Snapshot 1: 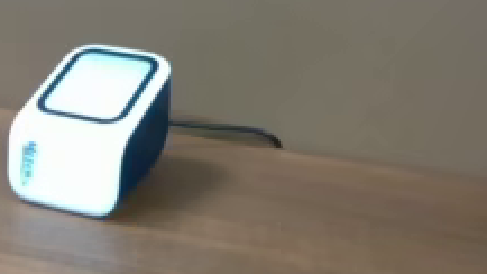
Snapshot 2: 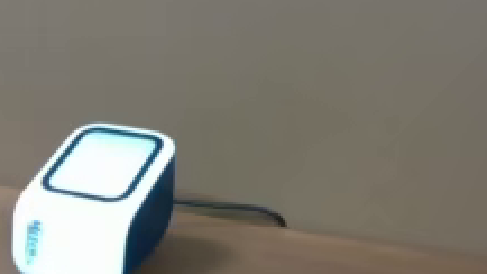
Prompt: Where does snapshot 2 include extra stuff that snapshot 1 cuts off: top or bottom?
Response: Top

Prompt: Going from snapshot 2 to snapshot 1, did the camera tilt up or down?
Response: Down

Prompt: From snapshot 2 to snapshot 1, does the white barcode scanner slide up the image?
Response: Yes

